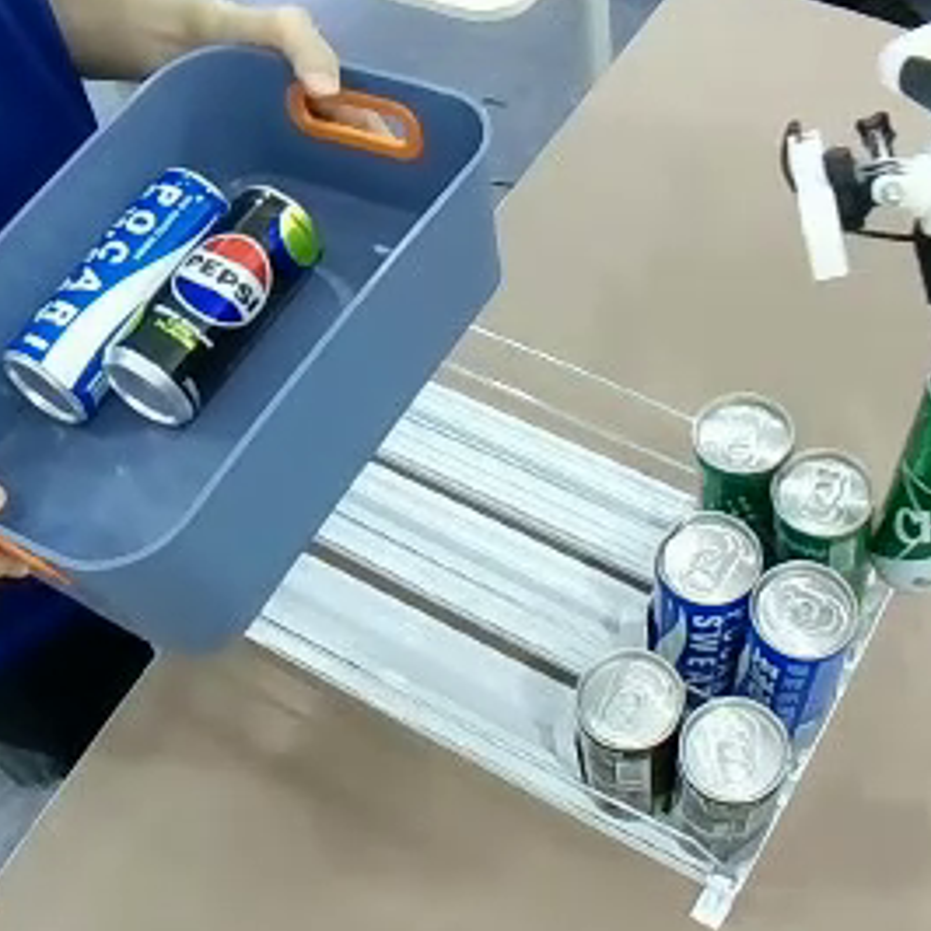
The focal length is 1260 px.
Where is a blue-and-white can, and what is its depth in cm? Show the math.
Position in the image: (103, 292)
Edge pixels: (31, 404), (204, 175)
Size in the image = √((204 − 31)² + (404 − 175)²) = 287 px
Real size ≈ 14.2 cm
Distance from the camera = focal length × real size ÷ size in the image = 1260 × 14.2 ÷ 287 = 62.3 cm
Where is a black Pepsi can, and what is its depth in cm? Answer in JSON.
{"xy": [218, 302], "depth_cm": 56.4}
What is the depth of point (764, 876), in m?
0.661
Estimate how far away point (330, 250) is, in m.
0.626
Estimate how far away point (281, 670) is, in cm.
75.9
